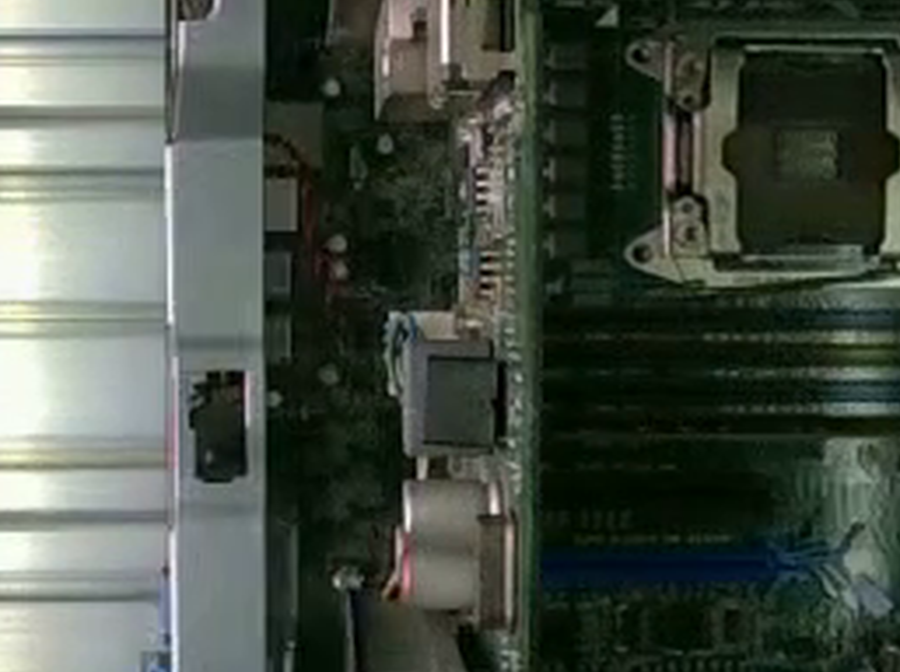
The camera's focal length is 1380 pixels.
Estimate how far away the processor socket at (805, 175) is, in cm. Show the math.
Physical size ≈ 7.3 cm
Opposite edges: (805, 22), (805, 281)
Size in pixels = 281 − 22 = 259 px
Distance from the camera = focal length × physical size ÷ size in pixels = 1380 × 7.3 ÷ 259 = 38.9 cm
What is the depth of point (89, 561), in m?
0.410
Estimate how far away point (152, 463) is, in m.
0.409
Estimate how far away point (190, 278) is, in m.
0.240
